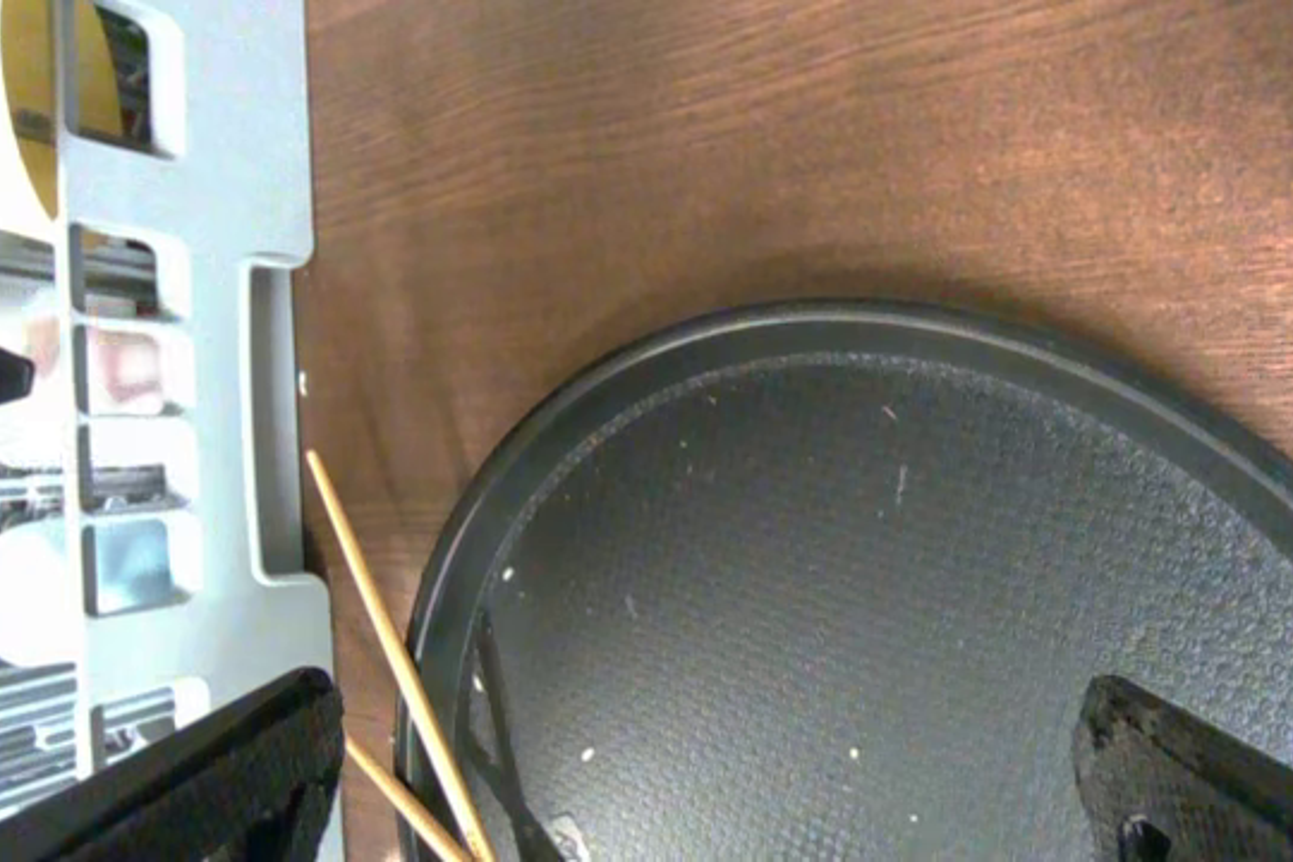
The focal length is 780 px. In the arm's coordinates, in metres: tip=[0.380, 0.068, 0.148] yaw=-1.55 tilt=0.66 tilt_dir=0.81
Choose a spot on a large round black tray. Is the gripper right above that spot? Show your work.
Large round black tray: pixel (903, 551)
Spot straight below the gripper: (957, 556)
Offset right in the picture: about -0.016 m
Offset up in the picture: about 0.000 m
Picture right, in the arm's axes = (cos(yaw), sin(yaw)) = (cos(-1.55), sin(-1.55)) = (0.021, -1.000)
Picture up, in the arm's axes = (-sin(yaw), cos(yaw)) = (1.000, 0.021)
Move = offset right * picture right + offset up * picture up = -0.016 * (0.021, -1.000) + 0.000 * (1.000, 0.021) = (0.000, 0.016) m
Goal = tip + move = (0.380, 0.068) + (0.000, 0.016) = (0.380, 0.084) m
Length of the move = sqrt(0.000^2 + 0.016^2) = 0.016 m
Lined up (within 0.02 m)? 0.016 < 0.02, so yes
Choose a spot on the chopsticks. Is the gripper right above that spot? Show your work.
Chopsticks: pixel (367, 599)
Spot straight below the gripper: (957, 556)
Offset right in the picture: about -0.249 m
Offset up in the picture: about -0.036 m
Picture right, in the arm's axes = (cos(yaw), sin(yaw)) = (cos(-1.55), sin(-1.55)) = (0.021, -1.000)
Picture up, in the arm's axes = (-sin(yaw), cos(yaw)) = (1.000, 0.021)
Move = offset right * picture right + offset up * picture up = -0.249 * (0.021, -1.000) + (-0.036) * (1.000, 0.021) = (-0.041, 0.248) m
Goal = tip + move = (0.380, 0.068) + (-0.041, 0.248) = (0.339, 0.316) m
Length of the move = sqrt((-0.041)^2 + 0.248^2) = 0.251 m
Lined up (within 0.02 m)? 0.251 >= 0.02, so no
